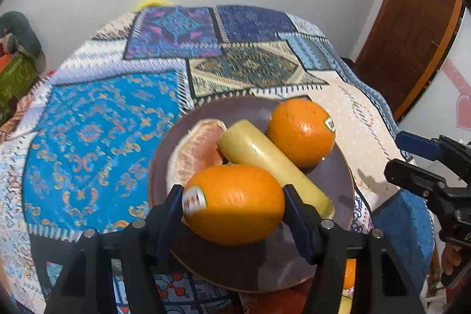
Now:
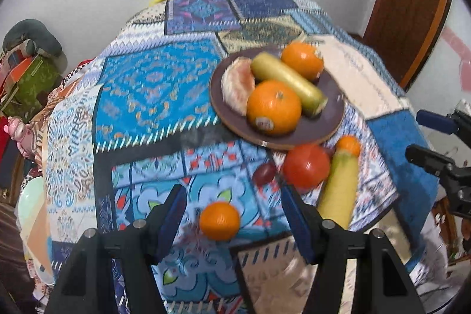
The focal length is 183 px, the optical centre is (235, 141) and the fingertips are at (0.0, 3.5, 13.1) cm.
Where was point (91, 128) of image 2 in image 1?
[21, 203]
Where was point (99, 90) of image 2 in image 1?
[29, 146]
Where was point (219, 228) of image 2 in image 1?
out of view
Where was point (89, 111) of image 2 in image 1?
[18, 178]
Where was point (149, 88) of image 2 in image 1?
[78, 155]
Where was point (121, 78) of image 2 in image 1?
[53, 131]
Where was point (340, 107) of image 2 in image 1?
[347, 206]
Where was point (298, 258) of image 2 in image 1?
out of view
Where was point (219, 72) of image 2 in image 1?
[169, 144]
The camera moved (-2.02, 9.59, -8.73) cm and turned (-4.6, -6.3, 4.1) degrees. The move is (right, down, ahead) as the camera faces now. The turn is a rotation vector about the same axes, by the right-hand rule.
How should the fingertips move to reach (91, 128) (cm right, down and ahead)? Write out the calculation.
In image 1: (21, 203)
Lens distortion: too large to triangulate
Depth ≈ 20.0 cm
Right of the camera ≈ -20.3 cm
Down from the camera ≈ -1.7 cm
From the fingertips = (right, down, depth) - fingertips = (-20.3, -1.7, 20.0) - (0.0, 3.5, 13.1) = (-20.3, -5.2, 6.9) cm
Between the fingers? no
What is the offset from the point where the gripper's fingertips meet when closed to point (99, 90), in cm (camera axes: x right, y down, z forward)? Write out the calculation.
In image 1: (29, 146)
Lens distortion: too large to triangulate
Depth ≈ 22.7 cm
Right of the camera ≈ -22.0 cm
Down from the camera ≈ -8.1 cm
From the fingertips = (right, down, depth) - fingertips = (-22.0, -8.1, 22.7) - (0.0, 3.5, 13.1) = (-22.0, -11.6, 9.6) cm
Between the fingers? no
